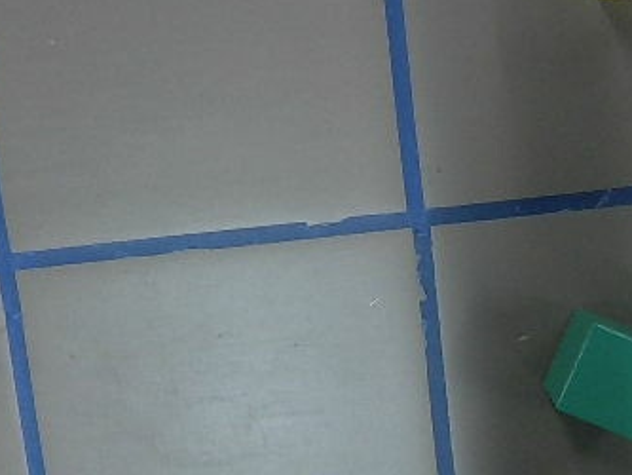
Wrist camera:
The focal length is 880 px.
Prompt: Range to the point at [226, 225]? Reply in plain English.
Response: 504 mm or so.

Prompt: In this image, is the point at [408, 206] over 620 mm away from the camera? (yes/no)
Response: no

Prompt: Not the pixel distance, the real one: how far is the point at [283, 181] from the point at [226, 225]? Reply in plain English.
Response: About 41 mm.

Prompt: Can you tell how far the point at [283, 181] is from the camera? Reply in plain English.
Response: I'd estimate 498 mm.

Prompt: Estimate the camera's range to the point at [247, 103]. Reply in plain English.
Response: I'd say 497 mm.

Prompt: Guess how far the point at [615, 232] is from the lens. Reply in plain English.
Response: About 482 mm from the camera.

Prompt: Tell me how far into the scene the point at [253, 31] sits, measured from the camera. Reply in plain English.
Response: Approximately 493 mm.

